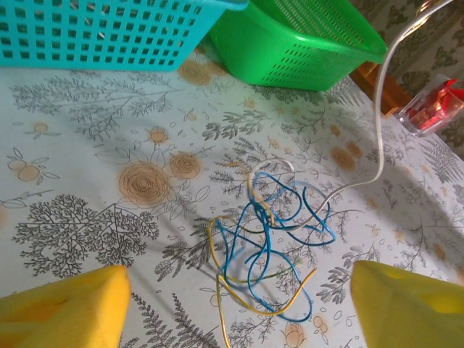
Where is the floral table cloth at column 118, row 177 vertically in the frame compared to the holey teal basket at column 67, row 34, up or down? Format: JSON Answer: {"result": "down"}
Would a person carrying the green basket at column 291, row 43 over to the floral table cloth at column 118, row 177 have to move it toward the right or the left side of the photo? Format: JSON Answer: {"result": "left"}
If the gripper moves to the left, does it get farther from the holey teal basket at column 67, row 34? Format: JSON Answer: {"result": false}
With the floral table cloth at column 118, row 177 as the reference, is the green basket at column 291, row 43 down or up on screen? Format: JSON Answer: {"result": "up"}
